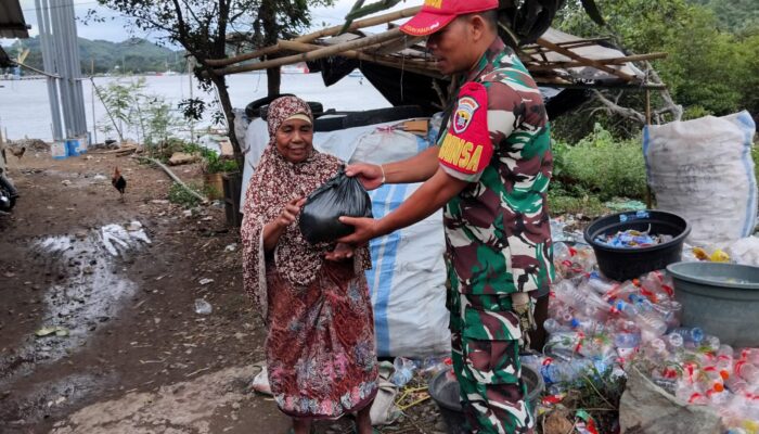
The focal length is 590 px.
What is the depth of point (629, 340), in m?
3.44
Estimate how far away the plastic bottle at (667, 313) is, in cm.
348.8
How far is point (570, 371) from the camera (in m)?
3.24
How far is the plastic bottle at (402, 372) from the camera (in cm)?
347.6
